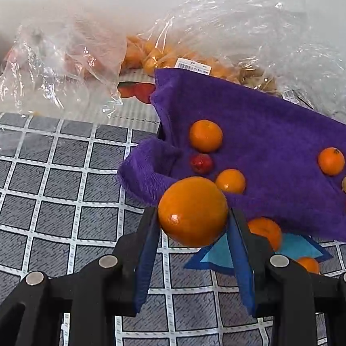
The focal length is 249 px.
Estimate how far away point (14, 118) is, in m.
0.239
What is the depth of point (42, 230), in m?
0.186
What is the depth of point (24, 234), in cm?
17.6
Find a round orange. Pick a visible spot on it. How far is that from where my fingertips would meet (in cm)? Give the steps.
Where the fingertips would meet: pixel (192, 216), depth: about 13.1 cm
Round orange: pixel (193, 211), depth: about 10.5 cm
Forward = object depth - fingertip depth = 10.5 - 13.1 = -2.6 cm
Right of the fingertips: about 0.1 cm
Down from the fingertips: about -0.9 cm
Distance = sqrt(forward^2 + right^2 + down^2) = sqrt((-2.6)^2 + 0.1^2 + (-0.9)^2) = 2.8 cm
